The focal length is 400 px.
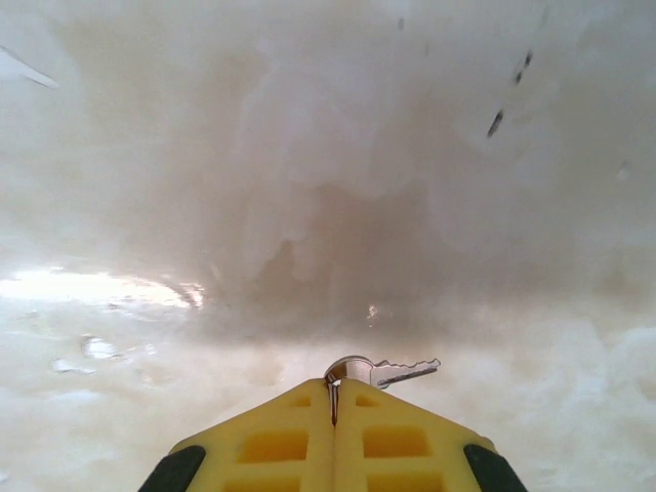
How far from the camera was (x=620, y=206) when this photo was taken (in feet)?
0.361

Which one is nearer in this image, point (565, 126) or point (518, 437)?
point (565, 126)

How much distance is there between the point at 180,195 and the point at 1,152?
0.041 meters

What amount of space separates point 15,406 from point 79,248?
0.174 ft

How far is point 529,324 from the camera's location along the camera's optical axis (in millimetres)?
119

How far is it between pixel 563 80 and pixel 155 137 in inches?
3.91

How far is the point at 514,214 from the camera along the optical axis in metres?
0.108

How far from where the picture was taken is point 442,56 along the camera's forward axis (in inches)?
3.69

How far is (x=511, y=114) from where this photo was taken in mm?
99

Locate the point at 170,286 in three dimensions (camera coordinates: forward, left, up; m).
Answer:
(0.106, 0.041, -0.010)

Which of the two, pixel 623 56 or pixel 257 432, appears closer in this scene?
pixel 257 432

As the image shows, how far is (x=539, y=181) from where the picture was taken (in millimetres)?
106

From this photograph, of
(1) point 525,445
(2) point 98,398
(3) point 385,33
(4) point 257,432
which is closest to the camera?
(4) point 257,432

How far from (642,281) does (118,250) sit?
148 millimetres

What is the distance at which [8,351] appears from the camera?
10.8cm

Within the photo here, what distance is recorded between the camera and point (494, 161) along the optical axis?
10.3 centimetres

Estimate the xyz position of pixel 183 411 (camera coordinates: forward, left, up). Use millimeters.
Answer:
(118, 43, -48)
